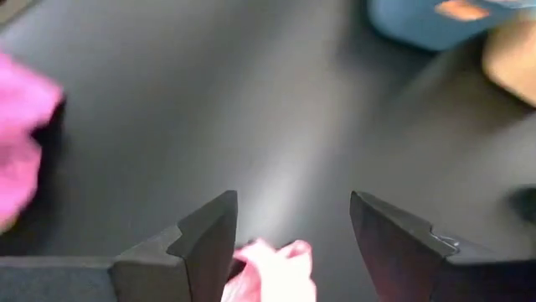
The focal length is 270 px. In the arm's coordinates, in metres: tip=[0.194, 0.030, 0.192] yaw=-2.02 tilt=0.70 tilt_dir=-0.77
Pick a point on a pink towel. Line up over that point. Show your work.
Pink towel: pixel (30, 93)
Where the gripper would land: (232, 225)
Error right in the image ≈ -0.204 m
Error up in the image ≈ 0.118 m
Image right, in the arm's axes = (cos(yaw), sin(yaw)) = (cos(-2.02), sin(-2.02)) = (-0.434, -0.901)
Image up, in the arm's axes = (-sin(yaw), cos(yaw)) = (0.901, -0.434)
Move = error right × image right + error up × image up = -0.204 × (-0.434, -0.901) + 0.118 × (0.901, -0.434) = (0.195, 0.133) m
Goal = tip + move = (0.194, 0.030) + (0.195, 0.133) = (0.389, 0.163) m
Length of the move = √(0.195² + 0.133²) = 0.236 m
Already lined up (within 0.02 m)? 0.236 ≥ 0.02, so no
